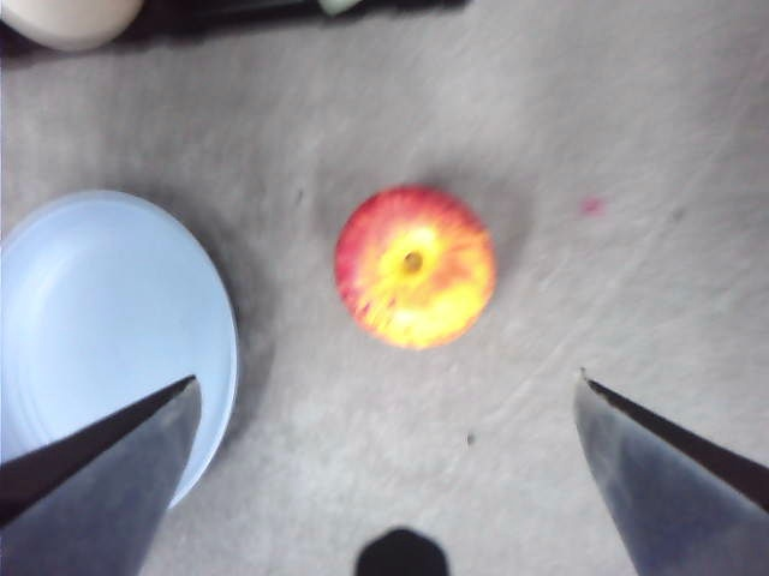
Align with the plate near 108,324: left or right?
Left.
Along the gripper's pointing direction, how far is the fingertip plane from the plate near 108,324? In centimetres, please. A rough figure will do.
21 centimetres.
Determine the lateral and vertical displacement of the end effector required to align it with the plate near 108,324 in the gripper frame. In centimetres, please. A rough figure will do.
18 centimetres left and 8 centimetres down.
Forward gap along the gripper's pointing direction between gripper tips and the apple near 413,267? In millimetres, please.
105 millimetres.
